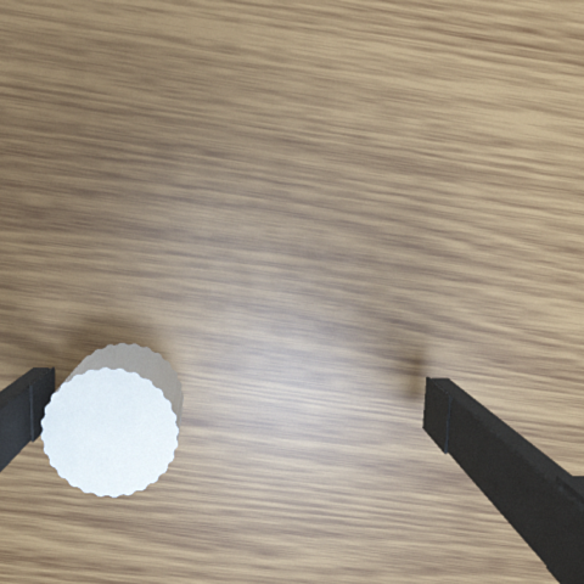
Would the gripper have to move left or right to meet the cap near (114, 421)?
left
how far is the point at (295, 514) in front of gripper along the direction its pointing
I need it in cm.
~1.0 cm
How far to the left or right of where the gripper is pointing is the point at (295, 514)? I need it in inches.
0.7 in to the right
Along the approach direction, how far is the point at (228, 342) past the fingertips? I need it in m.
~0.008 m
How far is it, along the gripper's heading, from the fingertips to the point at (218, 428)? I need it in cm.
~0.8 cm
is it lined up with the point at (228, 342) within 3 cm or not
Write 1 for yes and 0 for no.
1
